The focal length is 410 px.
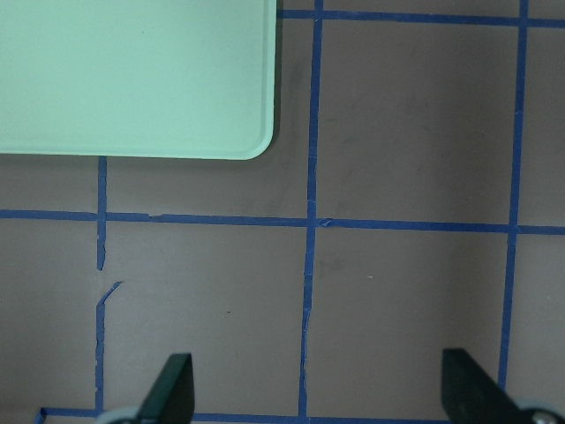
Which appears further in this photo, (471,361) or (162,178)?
(162,178)

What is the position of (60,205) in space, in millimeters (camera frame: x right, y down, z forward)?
(-260, -9, 477)

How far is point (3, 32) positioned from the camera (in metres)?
0.462

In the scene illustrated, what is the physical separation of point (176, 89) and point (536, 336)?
0.520 metres

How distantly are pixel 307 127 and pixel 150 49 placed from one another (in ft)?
0.654

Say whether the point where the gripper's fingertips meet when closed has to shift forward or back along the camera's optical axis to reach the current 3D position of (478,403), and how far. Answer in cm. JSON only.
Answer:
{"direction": "back", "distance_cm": 4.2}

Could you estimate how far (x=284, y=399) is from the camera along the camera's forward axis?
0.498m

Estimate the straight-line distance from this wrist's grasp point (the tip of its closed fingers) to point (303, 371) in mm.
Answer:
361

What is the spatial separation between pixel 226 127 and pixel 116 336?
28.0 cm

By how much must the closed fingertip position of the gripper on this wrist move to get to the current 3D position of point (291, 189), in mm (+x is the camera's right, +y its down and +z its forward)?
(-3, -86, 320)

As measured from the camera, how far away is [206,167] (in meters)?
0.477

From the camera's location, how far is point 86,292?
48.5 cm

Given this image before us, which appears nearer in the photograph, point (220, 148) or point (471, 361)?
point (471, 361)

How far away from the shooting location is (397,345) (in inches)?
19.48

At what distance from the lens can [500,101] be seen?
0.476 m

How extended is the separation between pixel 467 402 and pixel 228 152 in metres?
0.391

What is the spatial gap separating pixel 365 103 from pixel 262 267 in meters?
0.225

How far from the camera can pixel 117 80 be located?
0.467 metres

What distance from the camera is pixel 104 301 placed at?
487mm

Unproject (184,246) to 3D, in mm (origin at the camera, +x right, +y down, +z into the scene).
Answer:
(-116, 38, 483)

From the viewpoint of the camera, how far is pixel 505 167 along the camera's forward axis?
1.578 feet

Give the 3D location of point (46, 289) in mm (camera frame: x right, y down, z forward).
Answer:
(-281, 90, 484)

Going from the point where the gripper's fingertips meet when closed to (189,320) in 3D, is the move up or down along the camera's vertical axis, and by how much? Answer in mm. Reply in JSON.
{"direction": "down", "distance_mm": 70}

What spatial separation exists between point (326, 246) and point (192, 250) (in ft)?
0.517

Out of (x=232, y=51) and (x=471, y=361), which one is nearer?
(x=471, y=361)
